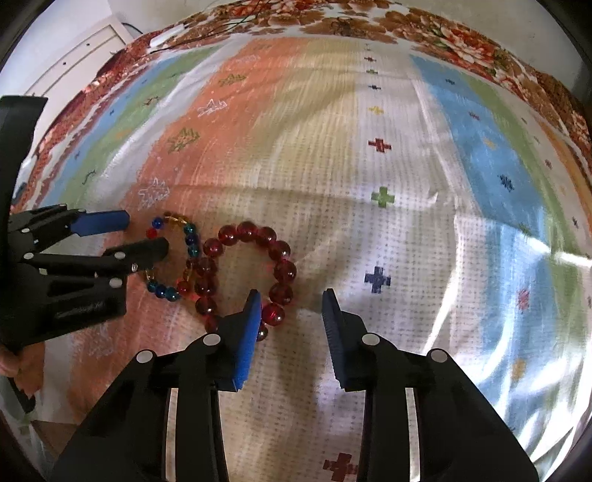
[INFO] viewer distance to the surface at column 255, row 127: 19.4 centimetres.
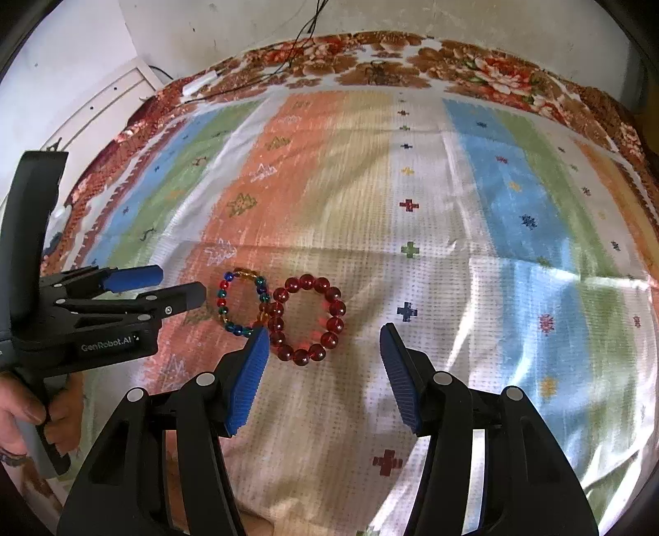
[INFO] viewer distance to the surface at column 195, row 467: 4.0 centimetres.
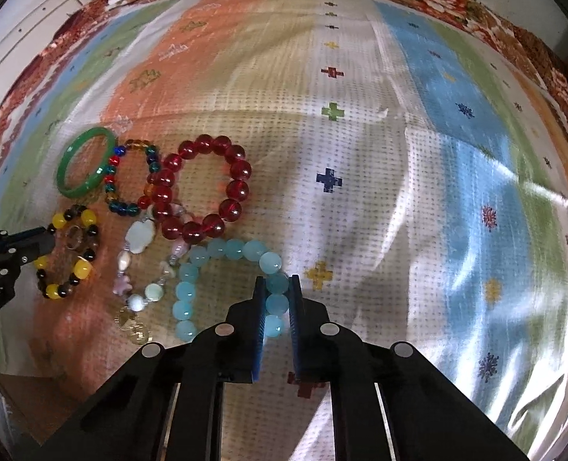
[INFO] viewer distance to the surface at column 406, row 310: 11.5 centimetres.
